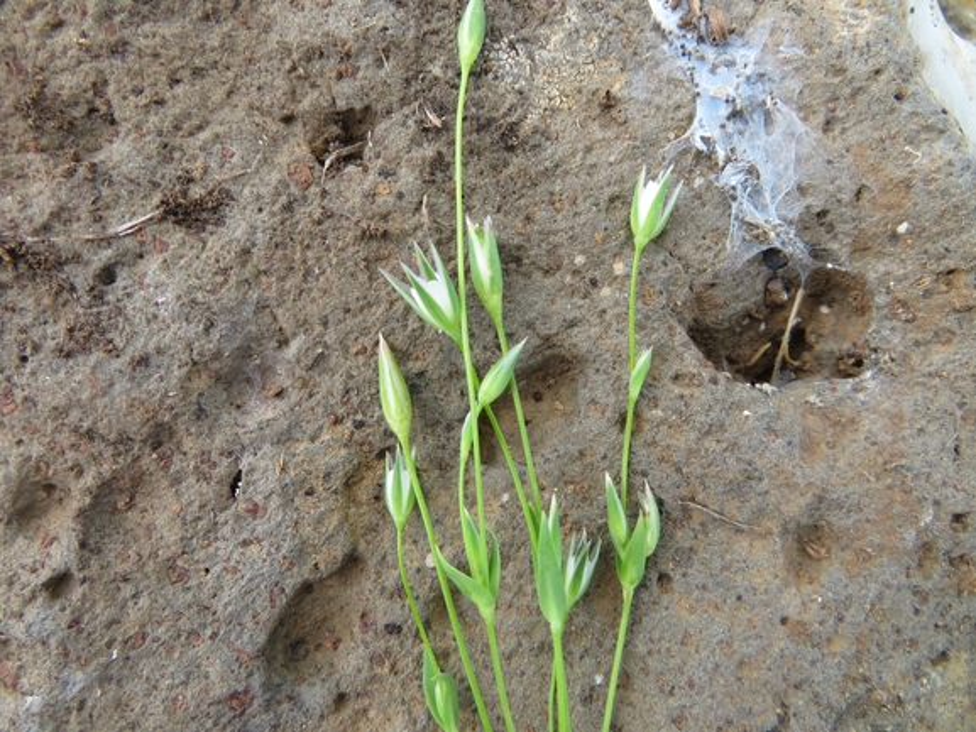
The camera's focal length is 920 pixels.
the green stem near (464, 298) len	35 millimetres
